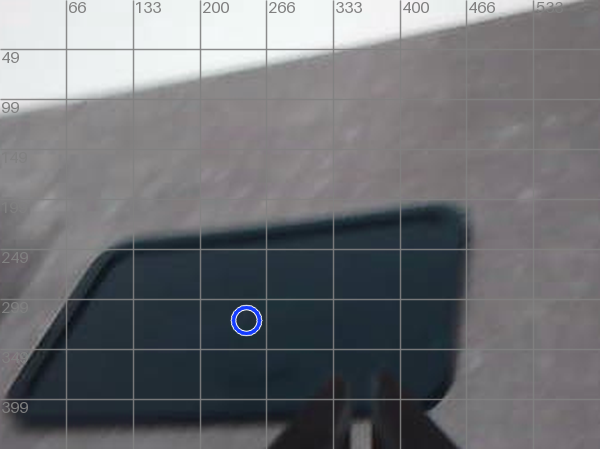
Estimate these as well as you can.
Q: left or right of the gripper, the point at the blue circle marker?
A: Left, that's it.
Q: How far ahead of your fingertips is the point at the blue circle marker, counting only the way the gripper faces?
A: 0.31 metres along the approach axis.
